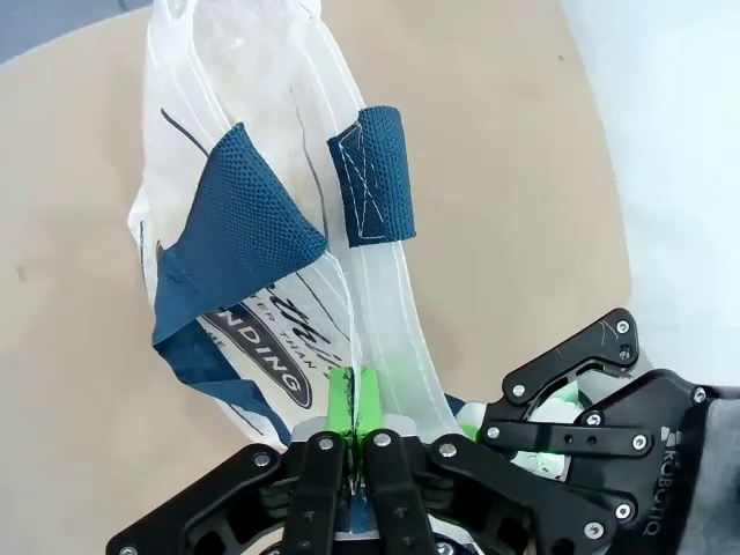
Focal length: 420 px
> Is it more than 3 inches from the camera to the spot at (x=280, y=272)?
Yep
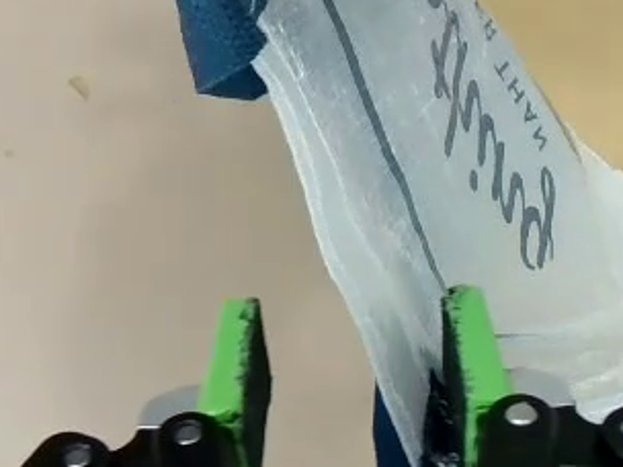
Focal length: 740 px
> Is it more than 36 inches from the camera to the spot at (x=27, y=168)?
Nope
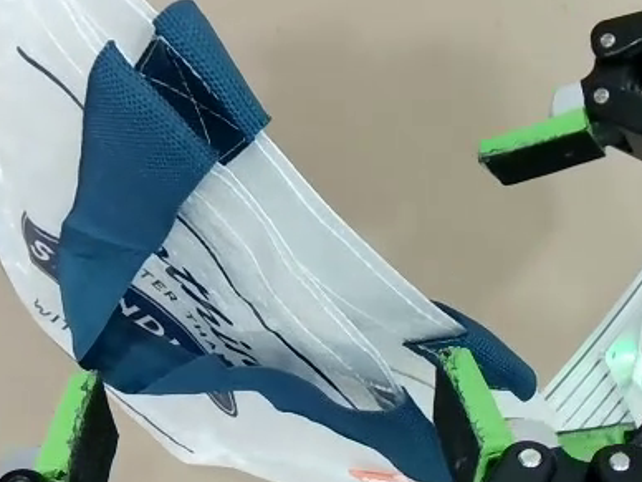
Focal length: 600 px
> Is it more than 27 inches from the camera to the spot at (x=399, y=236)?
Nope
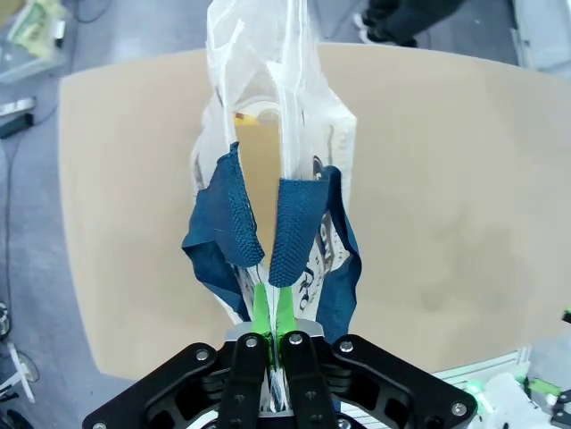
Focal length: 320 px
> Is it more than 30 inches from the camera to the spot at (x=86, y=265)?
Nope
